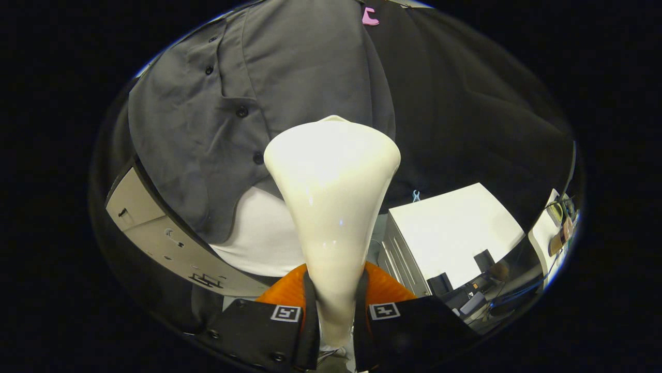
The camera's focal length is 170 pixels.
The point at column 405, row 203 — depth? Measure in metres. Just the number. 1.340
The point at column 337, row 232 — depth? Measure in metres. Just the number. 0.107
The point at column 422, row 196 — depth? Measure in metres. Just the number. 1.240
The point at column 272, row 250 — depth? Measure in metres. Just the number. 0.299
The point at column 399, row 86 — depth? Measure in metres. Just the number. 0.689
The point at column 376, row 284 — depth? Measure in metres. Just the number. 0.091
